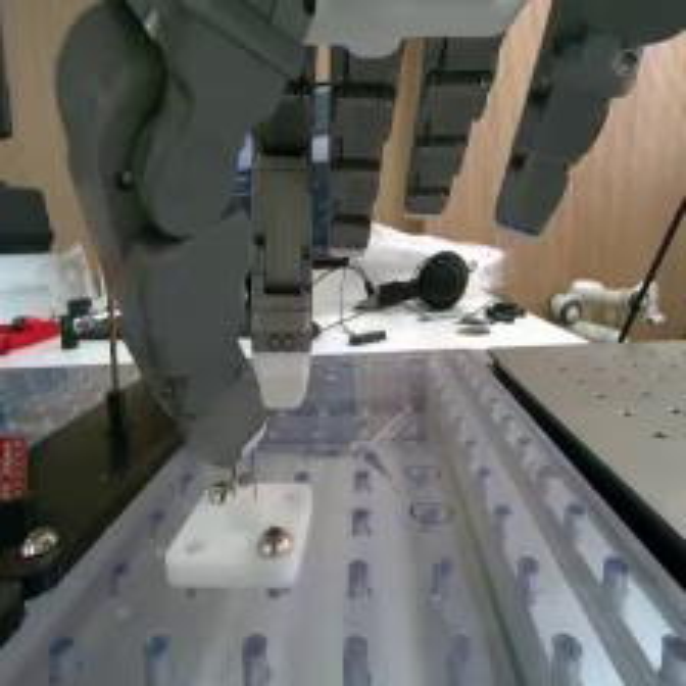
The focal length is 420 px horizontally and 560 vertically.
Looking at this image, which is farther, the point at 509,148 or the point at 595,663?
the point at 509,148

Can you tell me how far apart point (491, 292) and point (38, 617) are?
107.7 cm

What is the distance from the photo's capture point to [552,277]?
254.5 cm

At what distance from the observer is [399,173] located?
253.4cm

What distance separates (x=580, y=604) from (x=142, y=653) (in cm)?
11.2

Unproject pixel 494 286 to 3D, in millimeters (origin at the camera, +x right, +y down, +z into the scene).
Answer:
(379, -108, 1081)

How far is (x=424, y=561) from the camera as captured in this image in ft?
0.417

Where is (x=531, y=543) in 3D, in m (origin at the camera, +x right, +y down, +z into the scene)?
(0.058, 0.048, 0.132)

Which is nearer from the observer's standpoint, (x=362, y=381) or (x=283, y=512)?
(x=283, y=512)

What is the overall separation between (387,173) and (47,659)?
8.478 ft

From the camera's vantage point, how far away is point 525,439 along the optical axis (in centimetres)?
19.4

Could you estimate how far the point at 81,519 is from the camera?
14.4 centimetres

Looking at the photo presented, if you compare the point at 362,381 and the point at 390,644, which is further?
the point at 362,381

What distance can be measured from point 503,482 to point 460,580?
0.177 feet

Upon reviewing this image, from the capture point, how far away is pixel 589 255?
100.84 inches

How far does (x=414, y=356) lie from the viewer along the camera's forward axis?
33.7cm

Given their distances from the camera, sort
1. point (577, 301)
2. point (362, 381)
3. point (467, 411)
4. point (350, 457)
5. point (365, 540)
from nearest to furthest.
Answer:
point (365, 540), point (350, 457), point (467, 411), point (362, 381), point (577, 301)

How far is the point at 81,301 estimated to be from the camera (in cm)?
103.7

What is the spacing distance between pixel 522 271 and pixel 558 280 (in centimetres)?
24.2

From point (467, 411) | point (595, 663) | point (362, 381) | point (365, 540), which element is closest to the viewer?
point (595, 663)

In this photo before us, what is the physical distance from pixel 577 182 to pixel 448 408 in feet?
8.966

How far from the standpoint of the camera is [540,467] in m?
0.171

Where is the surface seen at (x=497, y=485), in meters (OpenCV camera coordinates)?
(0.058, 0.042, 0.162)
